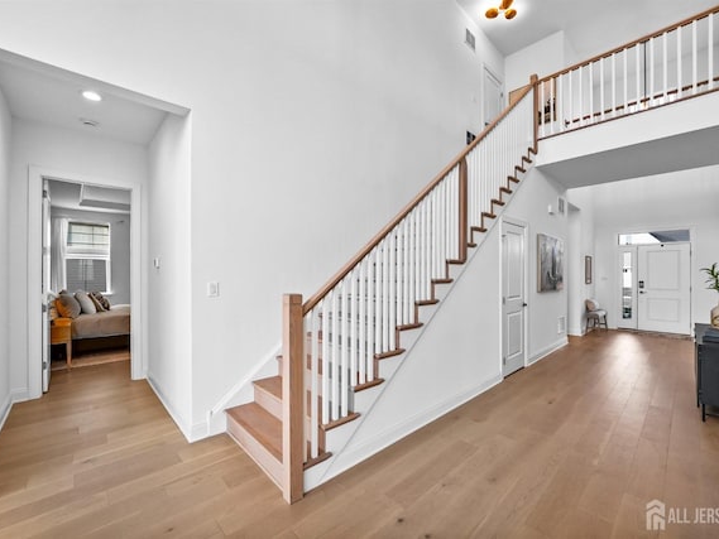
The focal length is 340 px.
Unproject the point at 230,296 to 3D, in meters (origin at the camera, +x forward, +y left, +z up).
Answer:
(2.91, 1.07, -0.22)

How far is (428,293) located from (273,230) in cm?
153

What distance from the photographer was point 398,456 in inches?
96.5

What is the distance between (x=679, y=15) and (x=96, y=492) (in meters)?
9.96

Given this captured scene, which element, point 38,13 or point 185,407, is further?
point 185,407

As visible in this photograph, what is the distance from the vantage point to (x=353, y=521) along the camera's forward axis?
5.97 feet

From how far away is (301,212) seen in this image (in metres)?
3.33

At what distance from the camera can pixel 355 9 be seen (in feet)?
12.9

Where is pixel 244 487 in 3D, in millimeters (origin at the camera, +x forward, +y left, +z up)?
(2147, 708, -1358)

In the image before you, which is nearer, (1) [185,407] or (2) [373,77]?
(1) [185,407]

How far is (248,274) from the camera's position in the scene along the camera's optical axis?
9.85ft

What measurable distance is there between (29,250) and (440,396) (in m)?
4.41

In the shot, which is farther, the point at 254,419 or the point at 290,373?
the point at 254,419

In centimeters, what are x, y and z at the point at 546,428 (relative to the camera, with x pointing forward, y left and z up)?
(281, -159, -135)

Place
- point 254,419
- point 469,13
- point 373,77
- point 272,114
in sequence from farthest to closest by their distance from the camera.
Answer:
point 469,13, point 373,77, point 272,114, point 254,419

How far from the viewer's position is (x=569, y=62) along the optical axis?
6.58 m

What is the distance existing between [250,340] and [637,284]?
27.6 feet

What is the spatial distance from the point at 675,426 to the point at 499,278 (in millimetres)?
2042

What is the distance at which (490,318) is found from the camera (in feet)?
12.8

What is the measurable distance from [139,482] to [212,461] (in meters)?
0.43

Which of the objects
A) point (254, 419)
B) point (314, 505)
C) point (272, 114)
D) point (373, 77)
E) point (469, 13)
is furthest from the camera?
point (469, 13)

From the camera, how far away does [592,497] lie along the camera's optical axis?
1932 mm

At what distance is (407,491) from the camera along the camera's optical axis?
2053 millimetres
